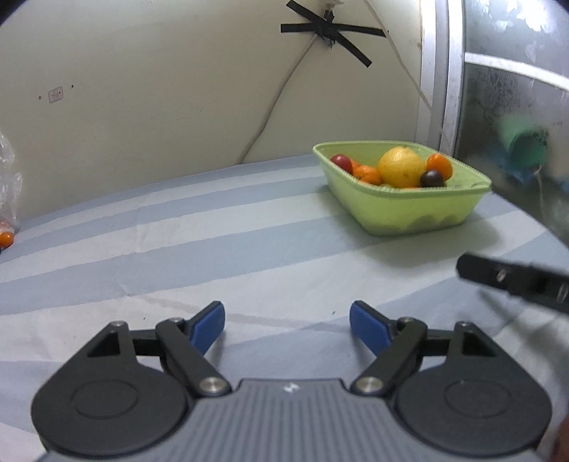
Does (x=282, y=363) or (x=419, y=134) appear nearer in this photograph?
(x=282, y=363)

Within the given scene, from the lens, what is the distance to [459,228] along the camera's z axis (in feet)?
0.830

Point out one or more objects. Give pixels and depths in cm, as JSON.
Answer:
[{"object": "green basket", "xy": [420, 213], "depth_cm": 22.4}]

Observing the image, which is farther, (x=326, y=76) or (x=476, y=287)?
(x=326, y=76)

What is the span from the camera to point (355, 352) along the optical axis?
14.5cm

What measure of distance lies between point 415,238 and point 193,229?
22.4 centimetres

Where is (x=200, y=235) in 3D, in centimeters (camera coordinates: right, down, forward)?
(-8.8, -0.9, 25.6)

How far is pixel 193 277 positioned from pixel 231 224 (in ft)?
0.273

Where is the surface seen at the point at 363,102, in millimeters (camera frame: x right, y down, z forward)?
(159, -300, 488)

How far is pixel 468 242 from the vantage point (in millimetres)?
230

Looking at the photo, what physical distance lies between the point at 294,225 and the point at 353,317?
0.141m

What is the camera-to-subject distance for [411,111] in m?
0.529

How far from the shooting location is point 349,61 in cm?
42.8

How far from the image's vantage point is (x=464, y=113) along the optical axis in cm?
45.3

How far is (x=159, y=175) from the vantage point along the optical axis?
448mm

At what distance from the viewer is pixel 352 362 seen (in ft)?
0.456

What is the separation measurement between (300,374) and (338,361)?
2.4 centimetres

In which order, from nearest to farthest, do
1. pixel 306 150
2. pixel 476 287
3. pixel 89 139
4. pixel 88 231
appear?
pixel 476 287 → pixel 88 231 → pixel 89 139 → pixel 306 150
